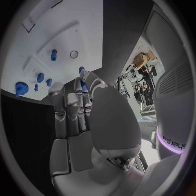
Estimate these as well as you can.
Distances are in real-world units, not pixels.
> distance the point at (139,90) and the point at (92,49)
The vector from the point at (139,90) to the point at (92,49) has a length of 115.6 inches.
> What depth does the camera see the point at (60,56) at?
The camera is separated from the point at (60,56) by 4.1 inches.
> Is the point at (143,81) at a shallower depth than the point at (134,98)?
Yes
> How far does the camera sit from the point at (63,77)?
The depth of the point at (63,77) is 7.0 inches.
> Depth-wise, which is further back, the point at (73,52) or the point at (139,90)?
Of the point at (73,52) and the point at (139,90), the one farther from the camera is the point at (139,90).
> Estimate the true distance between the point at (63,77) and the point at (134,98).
The distance separating the point at (63,77) and the point at (134,98) is roughly 131.2 inches.
